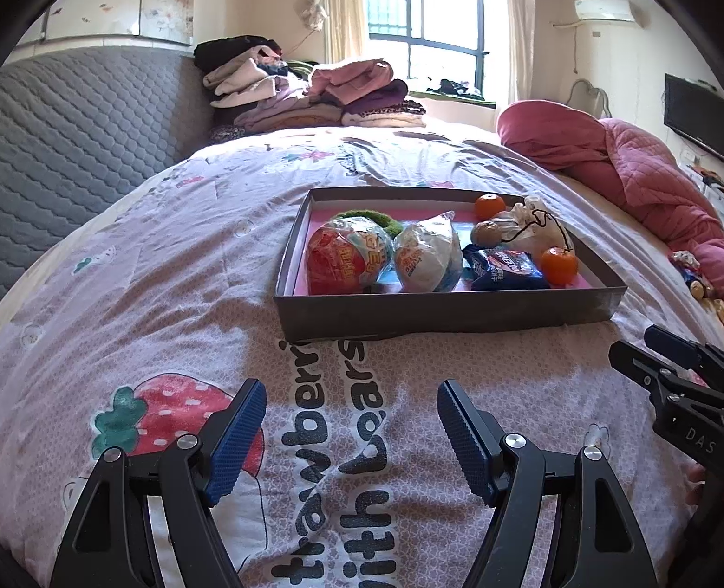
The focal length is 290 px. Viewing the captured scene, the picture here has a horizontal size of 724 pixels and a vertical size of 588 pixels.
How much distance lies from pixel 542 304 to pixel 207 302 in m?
0.26

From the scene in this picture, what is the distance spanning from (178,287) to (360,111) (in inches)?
44.99

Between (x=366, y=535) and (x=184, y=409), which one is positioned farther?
(x=184, y=409)

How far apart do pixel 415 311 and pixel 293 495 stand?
0.404 feet

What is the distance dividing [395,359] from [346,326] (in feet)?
0.12

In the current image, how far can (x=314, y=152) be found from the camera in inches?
23.32

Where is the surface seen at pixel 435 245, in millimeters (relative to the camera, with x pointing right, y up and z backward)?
(48, 32, -179)

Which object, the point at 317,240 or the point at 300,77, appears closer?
the point at 317,240

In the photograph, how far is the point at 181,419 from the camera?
123 mm

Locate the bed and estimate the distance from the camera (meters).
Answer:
(173, 276), 0.236 meters

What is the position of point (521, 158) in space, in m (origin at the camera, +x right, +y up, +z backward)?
(0.421, 0.362, -0.613)

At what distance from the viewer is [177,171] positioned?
0.57 metres

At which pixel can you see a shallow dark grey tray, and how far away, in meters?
[433,309], 0.173 meters

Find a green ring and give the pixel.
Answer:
(381,220)

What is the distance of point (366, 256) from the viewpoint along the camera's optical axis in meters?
0.19

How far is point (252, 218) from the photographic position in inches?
12.80

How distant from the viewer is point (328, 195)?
0.35 metres

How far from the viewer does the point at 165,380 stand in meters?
0.14

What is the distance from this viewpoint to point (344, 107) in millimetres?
1038
